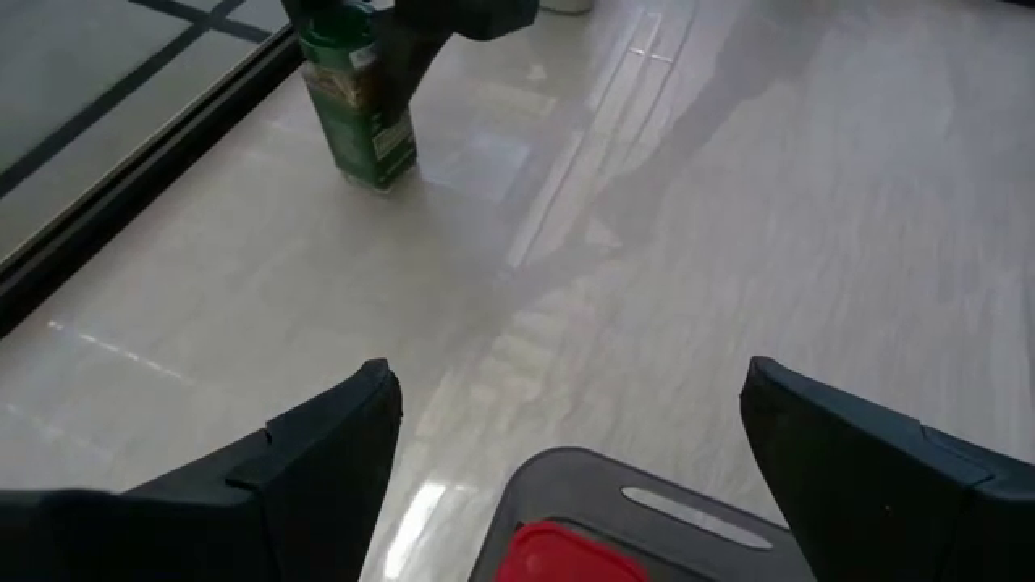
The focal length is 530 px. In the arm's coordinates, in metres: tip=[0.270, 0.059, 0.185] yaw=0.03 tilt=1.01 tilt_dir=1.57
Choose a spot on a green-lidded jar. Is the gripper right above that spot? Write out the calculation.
Green-lidded jar: at (372, 144)
Where the gripper would land: (539, 518)
Error right in the image ≈ -0.097 m
Error up in the image ≈ 0.214 m
Image right, in the arm's axes = (cos(yaw), sin(yaw)) = (cos(0.03), sin(0.03)) = (1.000, 0.030)
Image up, in the arm's axes = (-sin(yaw), cos(yaw)) = (-0.030, 1.000)
Move = error right × image right + error up × image up = -0.097 × (1.000, 0.030) + 0.214 × (-0.030, 1.000) = (-0.103, 0.211) m
Target = tip + move = (0.270, 0.059) + (-0.103, 0.211) = (0.167, 0.270) m
Distance to move = √((-0.103)² + 0.211²) = 0.235 m
Lined up (within 0.02 m)? 0.235 ≥ 0.02, so no
